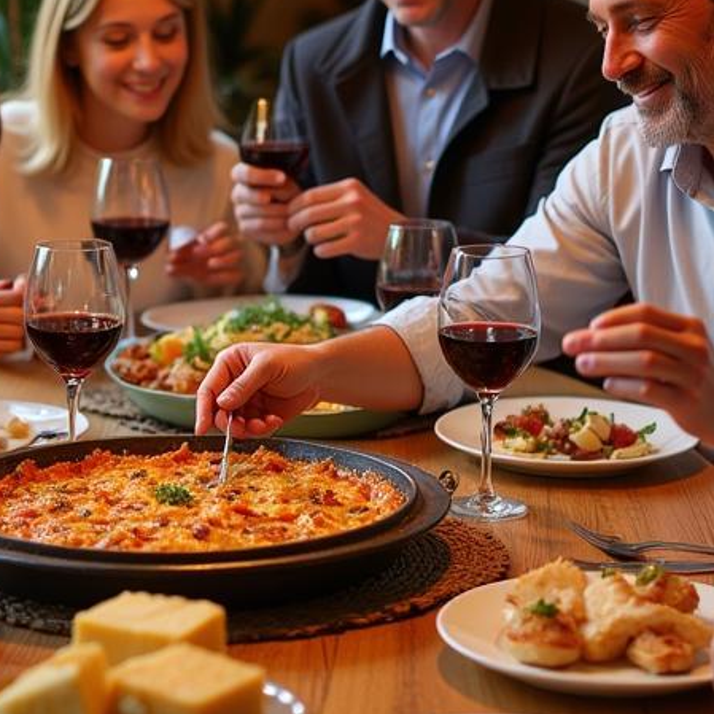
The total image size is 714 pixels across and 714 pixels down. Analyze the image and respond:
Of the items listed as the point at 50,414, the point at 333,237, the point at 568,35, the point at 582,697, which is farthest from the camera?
the point at 568,35

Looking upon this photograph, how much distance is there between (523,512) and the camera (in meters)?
2.16

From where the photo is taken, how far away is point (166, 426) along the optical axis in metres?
2.52

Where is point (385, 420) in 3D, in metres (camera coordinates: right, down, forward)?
(0.04, 0.08, 2.50)

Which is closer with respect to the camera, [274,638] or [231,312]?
[274,638]

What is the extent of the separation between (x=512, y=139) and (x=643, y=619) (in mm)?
2112

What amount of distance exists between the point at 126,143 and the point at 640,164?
129 centimetres

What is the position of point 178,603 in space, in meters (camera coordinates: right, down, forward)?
(-0.14, 0.19, 1.52)

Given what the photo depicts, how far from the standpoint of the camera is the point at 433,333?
2519 mm

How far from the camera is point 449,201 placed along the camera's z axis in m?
3.73

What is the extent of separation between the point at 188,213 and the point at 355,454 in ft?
5.84

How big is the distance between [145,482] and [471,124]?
72.5 inches

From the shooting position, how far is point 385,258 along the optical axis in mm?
2515

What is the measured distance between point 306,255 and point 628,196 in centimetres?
98

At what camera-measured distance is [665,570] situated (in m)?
1.86

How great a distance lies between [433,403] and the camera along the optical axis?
2581 mm

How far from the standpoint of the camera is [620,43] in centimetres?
255

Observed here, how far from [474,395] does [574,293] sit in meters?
0.25

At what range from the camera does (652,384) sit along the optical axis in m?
1.78

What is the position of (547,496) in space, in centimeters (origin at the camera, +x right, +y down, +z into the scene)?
(22, 16, 224)

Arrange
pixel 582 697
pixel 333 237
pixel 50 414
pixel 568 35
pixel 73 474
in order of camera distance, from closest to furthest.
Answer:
1. pixel 582 697
2. pixel 73 474
3. pixel 50 414
4. pixel 333 237
5. pixel 568 35

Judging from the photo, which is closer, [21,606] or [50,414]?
[21,606]

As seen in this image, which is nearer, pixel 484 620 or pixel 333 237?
pixel 484 620
